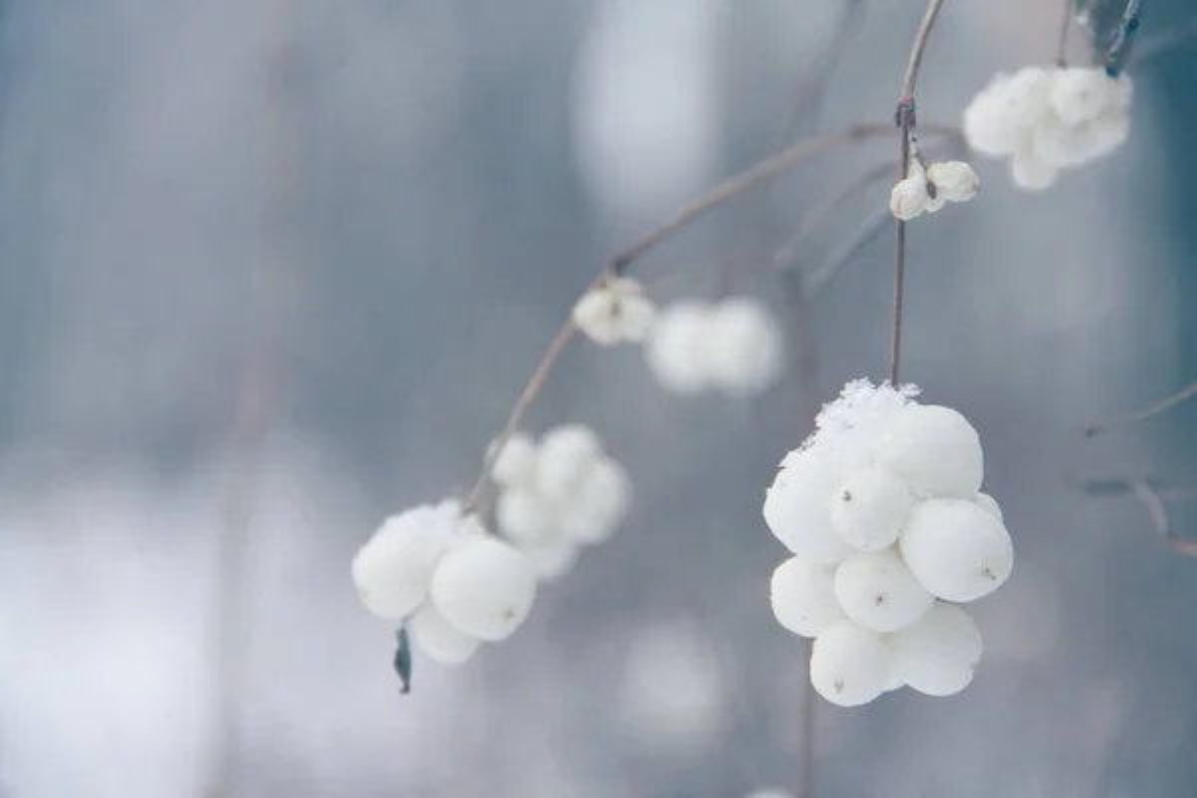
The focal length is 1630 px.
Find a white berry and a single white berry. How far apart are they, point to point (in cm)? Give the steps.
White berry: at (956, 549), depth ≈ 15.4 cm
Single white berry: at (804, 507), depth ≈ 16.1 cm
Offset across the image ≈ 1.4 cm
Depth offset = 16.1 - 15.4 = 0.7 cm
Total distance = sqrt(offset across the image^2 + depth offset^2) = sqrt(1.4^2 + 0.7^2) = 1.6 cm
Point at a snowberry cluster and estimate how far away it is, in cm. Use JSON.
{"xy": [884, 545], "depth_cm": 15.8}
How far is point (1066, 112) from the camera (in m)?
0.203
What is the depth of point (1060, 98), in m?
0.204
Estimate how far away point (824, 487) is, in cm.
16.1
